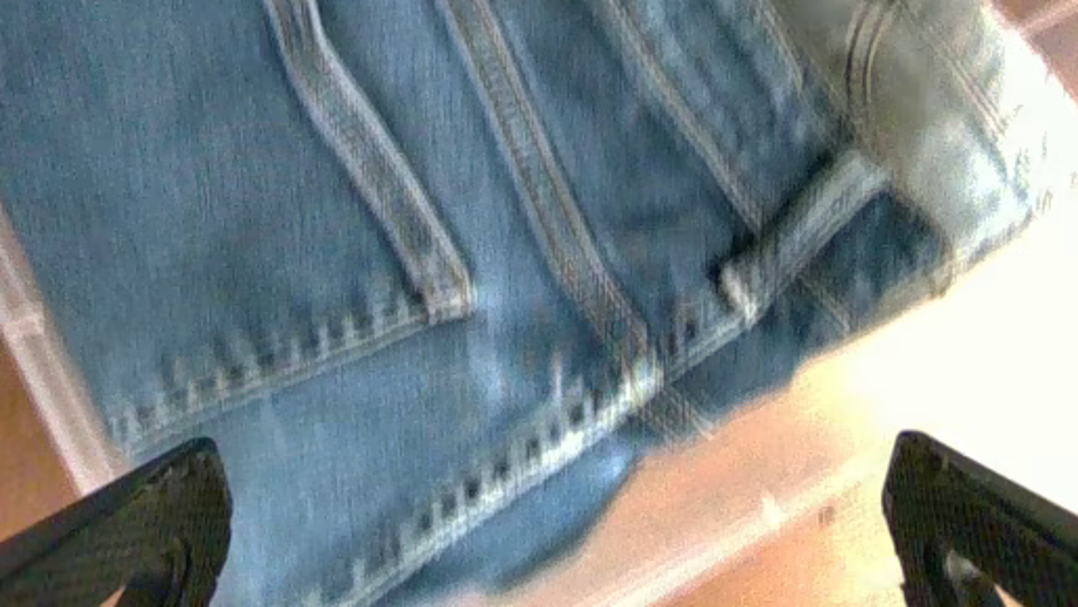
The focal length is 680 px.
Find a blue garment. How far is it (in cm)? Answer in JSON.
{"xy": [480, 158], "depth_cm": 18.9}
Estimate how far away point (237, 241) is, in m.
0.179
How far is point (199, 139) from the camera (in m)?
0.178
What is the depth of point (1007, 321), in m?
0.355
